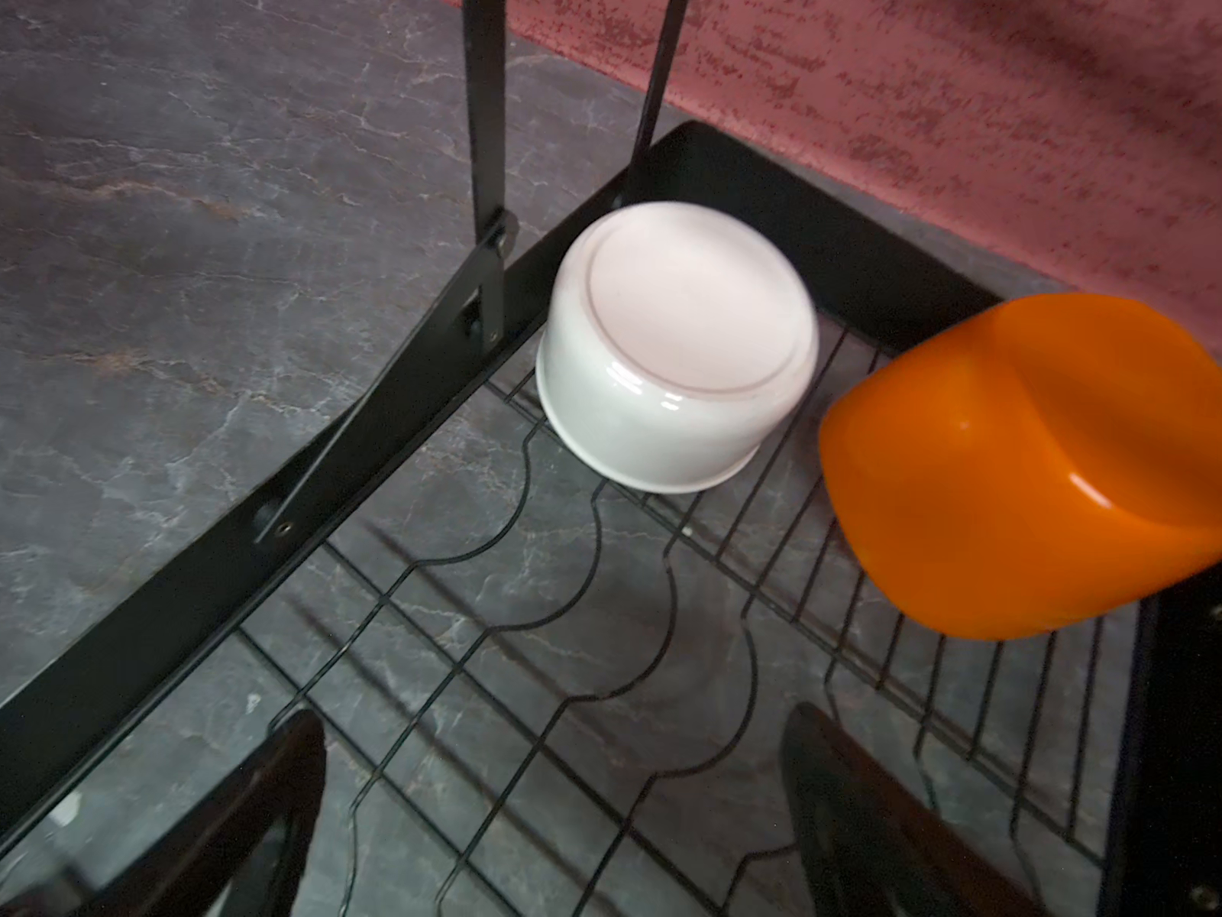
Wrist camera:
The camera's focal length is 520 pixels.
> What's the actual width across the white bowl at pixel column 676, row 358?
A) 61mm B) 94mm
B
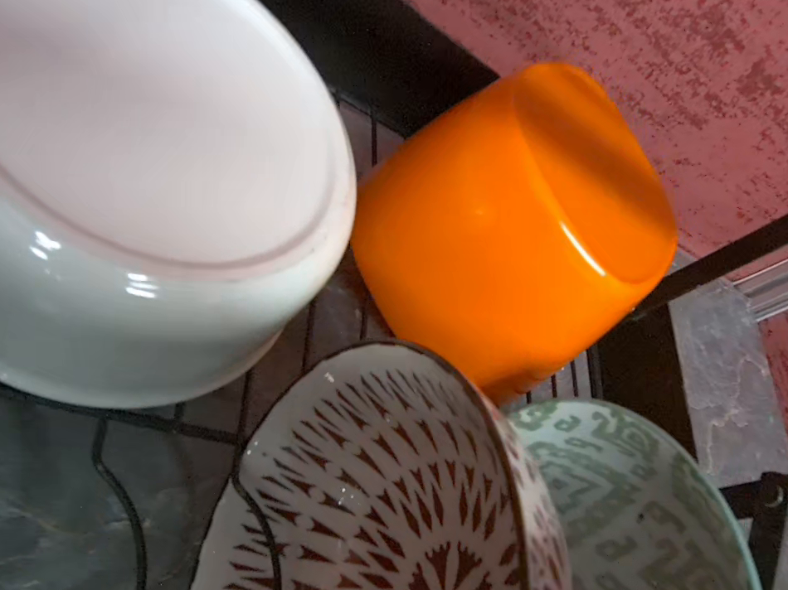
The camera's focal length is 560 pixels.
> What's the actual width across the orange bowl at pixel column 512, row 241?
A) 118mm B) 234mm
A
